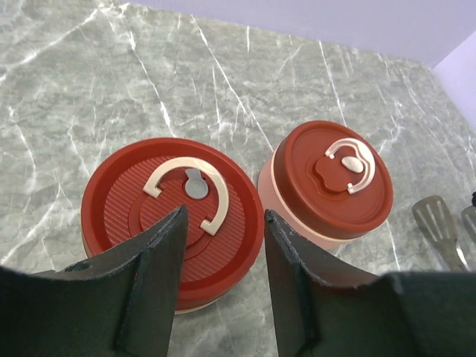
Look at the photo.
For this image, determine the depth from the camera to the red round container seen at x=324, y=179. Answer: about 25.0 centimeters
